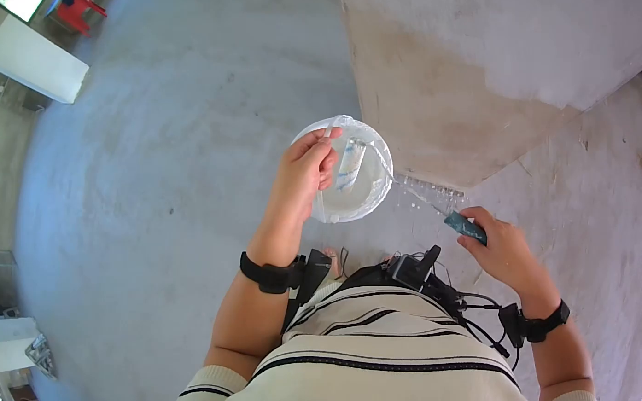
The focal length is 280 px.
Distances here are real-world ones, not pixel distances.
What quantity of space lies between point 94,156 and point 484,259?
268.8 cm

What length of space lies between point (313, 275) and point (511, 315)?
300 millimetres

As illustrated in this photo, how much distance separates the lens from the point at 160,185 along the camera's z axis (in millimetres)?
1695

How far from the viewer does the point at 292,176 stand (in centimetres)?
31.6

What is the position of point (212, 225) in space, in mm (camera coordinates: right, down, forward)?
(-647, 143, 1593)

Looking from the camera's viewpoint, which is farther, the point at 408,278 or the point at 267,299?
the point at 408,278

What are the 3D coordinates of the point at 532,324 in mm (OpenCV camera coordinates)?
(278, 167, 274)

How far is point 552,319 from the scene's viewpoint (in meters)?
0.252

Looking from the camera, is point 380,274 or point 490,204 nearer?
point 380,274

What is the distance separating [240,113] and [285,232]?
1537 millimetres

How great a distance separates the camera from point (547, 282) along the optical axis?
26.5 cm

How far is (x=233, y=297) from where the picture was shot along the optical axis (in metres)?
0.325

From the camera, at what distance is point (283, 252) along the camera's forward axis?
12.73 inches

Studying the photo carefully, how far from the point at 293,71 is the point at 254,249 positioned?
1.526 meters

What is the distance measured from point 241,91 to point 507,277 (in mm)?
1757

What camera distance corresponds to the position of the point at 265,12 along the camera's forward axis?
160.4cm

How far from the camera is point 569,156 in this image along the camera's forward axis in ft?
3.881

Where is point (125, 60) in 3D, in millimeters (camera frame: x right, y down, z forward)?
(-1711, -1185, 1780)

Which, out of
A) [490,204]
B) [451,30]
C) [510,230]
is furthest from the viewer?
[490,204]

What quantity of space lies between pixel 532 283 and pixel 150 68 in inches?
99.45

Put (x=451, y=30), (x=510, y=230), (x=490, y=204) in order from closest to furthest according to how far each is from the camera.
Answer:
1. (x=510, y=230)
2. (x=451, y=30)
3. (x=490, y=204)

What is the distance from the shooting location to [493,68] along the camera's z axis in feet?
1.322

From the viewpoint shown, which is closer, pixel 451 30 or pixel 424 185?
pixel 451 30
